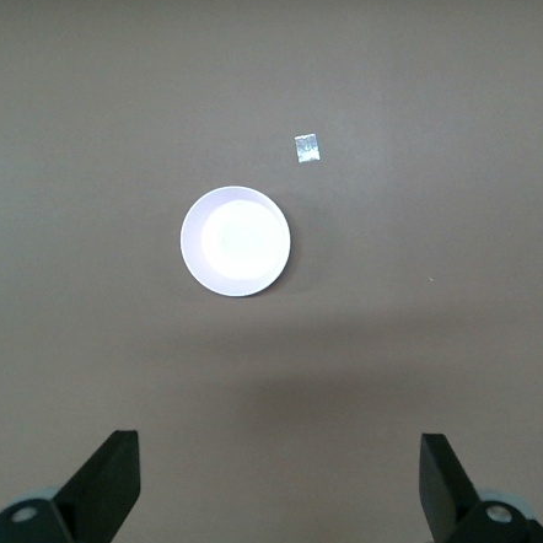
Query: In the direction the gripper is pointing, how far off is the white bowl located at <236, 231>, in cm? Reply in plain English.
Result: In the gripper's forward direction, the gap from the tips to the white bowl located at <236, 231> measures 39.8 centimetres.
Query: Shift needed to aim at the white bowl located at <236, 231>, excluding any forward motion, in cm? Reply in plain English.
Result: Pointing the fingers straight at the white bowl located at <236, 231> calls for a shift of 7.9 centimetres to the left and 6.3 centimetres up.
